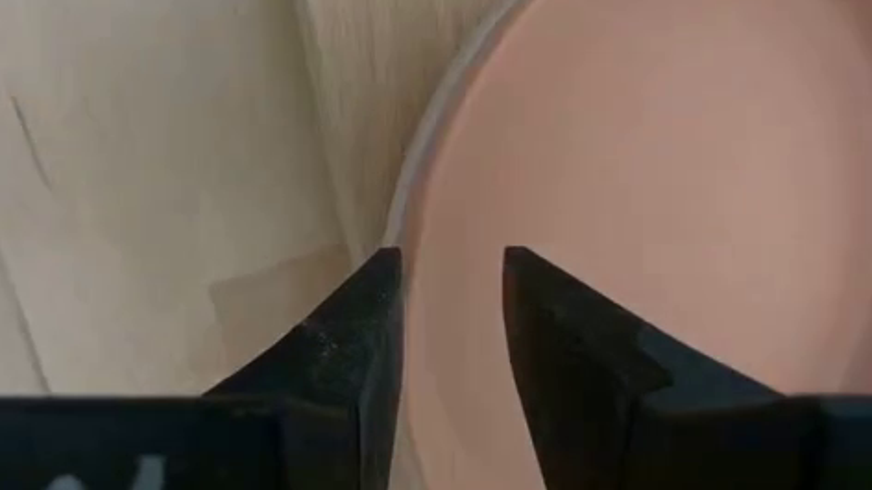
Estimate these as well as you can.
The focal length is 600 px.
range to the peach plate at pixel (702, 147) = 18.0 cm
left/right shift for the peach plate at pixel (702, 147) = Right by 8.0 cm
